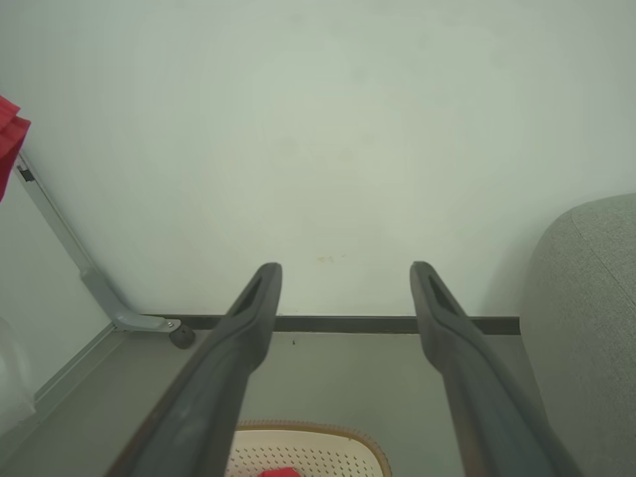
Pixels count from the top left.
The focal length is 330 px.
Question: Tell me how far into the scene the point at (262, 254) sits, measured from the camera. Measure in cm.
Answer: About 70.9 centimeters.

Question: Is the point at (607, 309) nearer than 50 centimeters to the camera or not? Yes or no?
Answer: Yes.

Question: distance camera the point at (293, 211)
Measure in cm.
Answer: About 62.9 centimeters.

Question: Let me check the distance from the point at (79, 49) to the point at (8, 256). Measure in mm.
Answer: About 455 millimeters.

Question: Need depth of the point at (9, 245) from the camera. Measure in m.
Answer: About 0.738 meters.

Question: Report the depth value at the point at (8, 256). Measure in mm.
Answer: About 737 millimeters.

